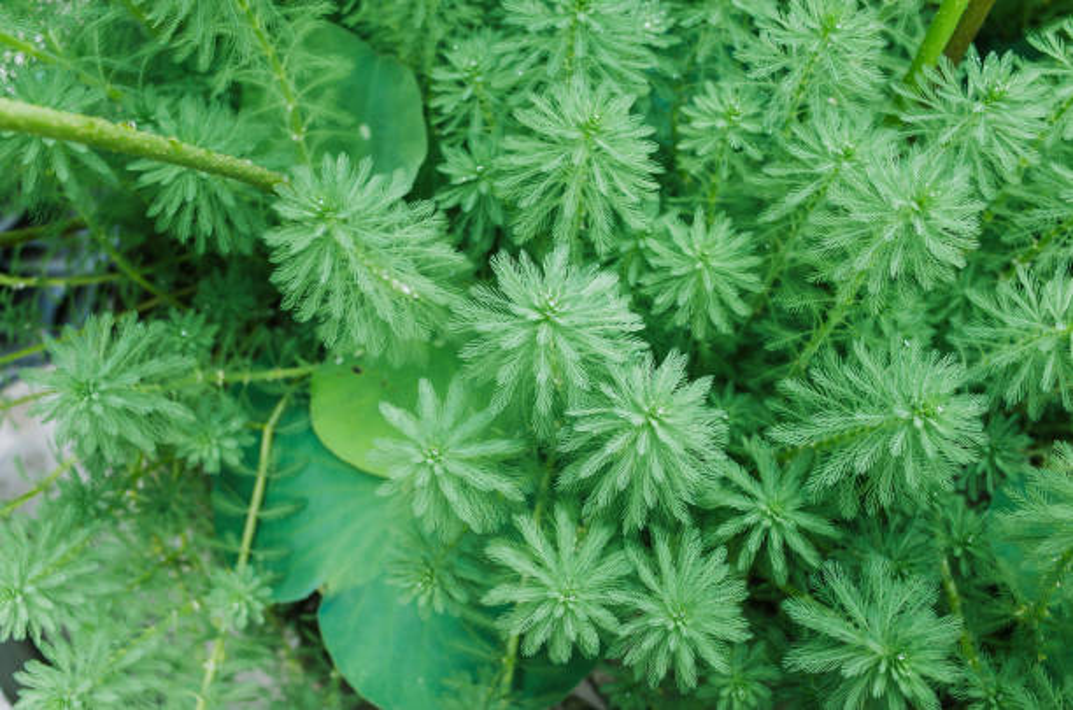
Q: Identify the one closer to the camera: the horizontal stem near column 248, row 376 or the feathery leaf rosette near column 884, row 425. Format: JSON
A: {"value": "feathery leaf rosette"}
Q: Where along the depth axis is the spot at pixel column 400, row 127, counting from the camera, in cm? Format: JSON
A: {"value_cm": 47.1}
Q: Let me know the depth of the lily pad near column 369, row 106. (Unit: cm) Format: JSON
A: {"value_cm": 47.7}
Q: At what distance from the camera does the spot at pixel column 369, row 558 appear, in cm? Format: JSON
A: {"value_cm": 46.9}
Q: How far back from the lens is the green stem near column 537, row 519, in cm? Format: JSON
A: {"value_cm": 37.0}
